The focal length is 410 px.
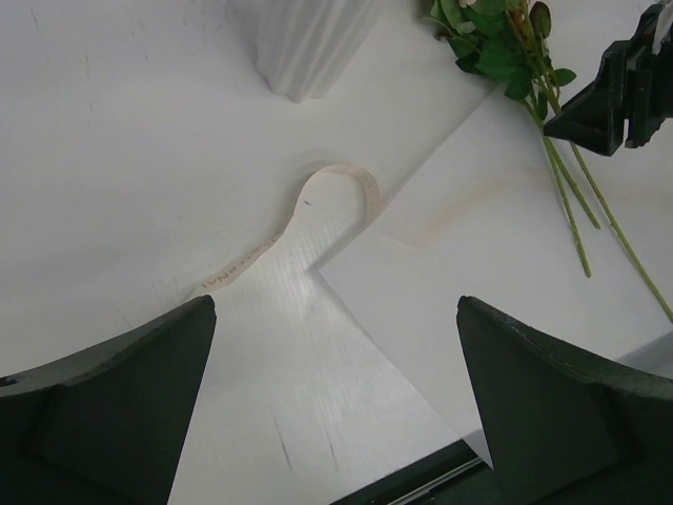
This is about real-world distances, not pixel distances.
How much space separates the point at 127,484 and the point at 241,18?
1.281 ft

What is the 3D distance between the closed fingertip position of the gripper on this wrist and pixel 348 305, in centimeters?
24.2

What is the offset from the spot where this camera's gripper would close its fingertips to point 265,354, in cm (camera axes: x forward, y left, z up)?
(21.4, 6.3, -6.6)

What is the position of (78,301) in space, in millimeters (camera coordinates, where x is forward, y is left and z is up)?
(320, 204, -33)

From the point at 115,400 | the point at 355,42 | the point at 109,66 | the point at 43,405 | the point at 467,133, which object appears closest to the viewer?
the point at 43,405

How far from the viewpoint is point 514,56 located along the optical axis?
442mm

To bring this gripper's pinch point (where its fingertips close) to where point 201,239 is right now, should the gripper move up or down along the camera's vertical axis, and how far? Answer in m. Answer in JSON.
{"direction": "up", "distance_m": 0.034}

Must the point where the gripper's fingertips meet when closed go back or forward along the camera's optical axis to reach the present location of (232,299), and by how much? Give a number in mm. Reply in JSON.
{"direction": "forward", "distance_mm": 207}

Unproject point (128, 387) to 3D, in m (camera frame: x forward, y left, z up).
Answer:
(0.090, 0.046, -0.028)

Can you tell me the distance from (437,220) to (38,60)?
1.221 ft

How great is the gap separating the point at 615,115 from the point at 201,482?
0.483m

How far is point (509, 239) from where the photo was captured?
0.451m

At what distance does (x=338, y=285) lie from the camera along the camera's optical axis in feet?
1.269

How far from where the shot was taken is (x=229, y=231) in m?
0.359

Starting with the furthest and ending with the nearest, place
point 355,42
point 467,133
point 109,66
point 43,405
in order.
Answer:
point 467,133 → point 109,66 → point 355,42 → point 43,405

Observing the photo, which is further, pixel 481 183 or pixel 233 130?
pixel 481 183

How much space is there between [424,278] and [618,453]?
1.165 ft

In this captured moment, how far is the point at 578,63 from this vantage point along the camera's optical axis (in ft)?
1.631

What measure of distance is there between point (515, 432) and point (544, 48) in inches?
17.97

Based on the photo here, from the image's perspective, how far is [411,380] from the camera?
1.334 ft

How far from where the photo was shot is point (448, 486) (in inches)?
16.34

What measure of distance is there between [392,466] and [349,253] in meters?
0.211

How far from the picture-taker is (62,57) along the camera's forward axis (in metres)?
0.326

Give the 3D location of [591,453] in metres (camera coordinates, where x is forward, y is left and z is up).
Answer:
(0.070, -0.043, -0.033)

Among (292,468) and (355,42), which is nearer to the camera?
(355,42)

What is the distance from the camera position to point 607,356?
0.488 metres

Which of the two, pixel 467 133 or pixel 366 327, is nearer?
pixel 366 327
